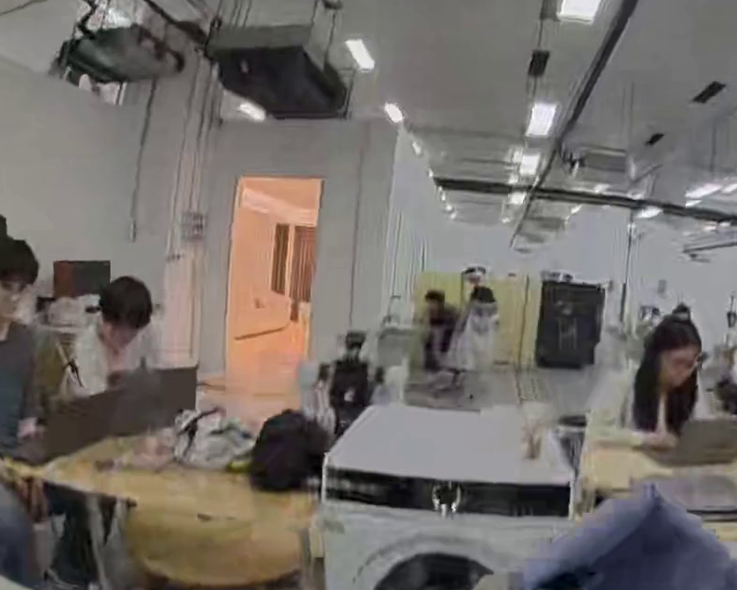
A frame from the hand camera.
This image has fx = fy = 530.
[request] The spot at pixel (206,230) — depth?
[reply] 6.30 meters
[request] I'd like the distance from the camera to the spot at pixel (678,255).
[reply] 6.87 meters
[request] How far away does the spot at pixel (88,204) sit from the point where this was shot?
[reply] 5.36 meters
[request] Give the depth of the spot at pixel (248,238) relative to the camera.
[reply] 6.42 meters
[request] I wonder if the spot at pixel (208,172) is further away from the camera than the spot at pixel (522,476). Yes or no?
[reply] yes
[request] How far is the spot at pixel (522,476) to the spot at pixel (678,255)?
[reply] 7.20 meters
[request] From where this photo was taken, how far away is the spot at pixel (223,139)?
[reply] 6.30 meters
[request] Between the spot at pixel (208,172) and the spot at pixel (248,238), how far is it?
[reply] 0.95 meters
